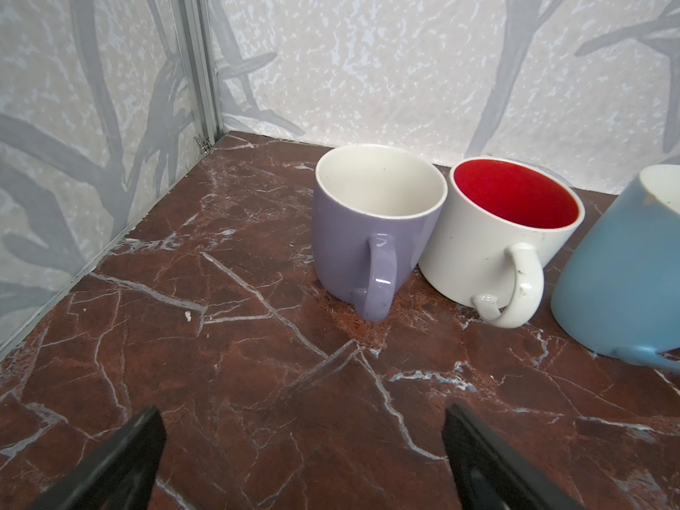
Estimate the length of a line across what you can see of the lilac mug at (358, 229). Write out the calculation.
Physical size ≈ 11.3 cm
Edges: (328, 291), (398, 149)
Size in pixels = √((398 - 328)² + (291 - 149)²) = 158 px
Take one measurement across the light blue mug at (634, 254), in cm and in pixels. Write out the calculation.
Physical size ≈ 10.9 cm
Edges: (634, 179), (634, 364)
Size in pixels = 364 - 179 = 185 px
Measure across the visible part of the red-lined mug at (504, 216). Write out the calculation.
Physical size ≈ 11.0 cm
Edges: (461, 303), (530, 166)
Size in pixels = √((530 - 461)² + (303 - 166)²) = 153 px
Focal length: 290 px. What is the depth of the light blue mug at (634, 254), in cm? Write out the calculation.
Distance from the camera = focal length × physical size / size in pixels = 290 × 10.9 / 185 = 17.1 cm
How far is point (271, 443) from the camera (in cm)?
16.3
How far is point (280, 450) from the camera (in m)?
0.16
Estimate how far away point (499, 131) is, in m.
0.38
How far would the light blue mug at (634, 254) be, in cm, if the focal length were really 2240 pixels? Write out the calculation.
Distance from the camera = focal length × physical size / size in pixels = 2240 × 10.9 / 185 = 132.0 cm
